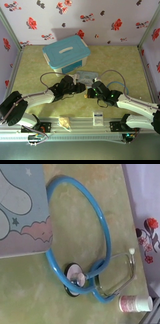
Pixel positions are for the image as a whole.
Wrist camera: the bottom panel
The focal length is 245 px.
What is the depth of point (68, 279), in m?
0.31
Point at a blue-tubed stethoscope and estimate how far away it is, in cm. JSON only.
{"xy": [107, 238], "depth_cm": 42.1}
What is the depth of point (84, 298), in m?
0.35
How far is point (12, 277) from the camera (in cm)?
25.1
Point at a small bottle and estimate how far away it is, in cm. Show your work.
Pixel: (134, 302)
Edges: (118, 304), (152, 304)
Size in pixels = 152 - 118 = 34 px
True size ~ 5.6 cm
Distance from the camera = focal length * true size / size in pixels = 245 * 5.6 / 34 = 40.4 cm
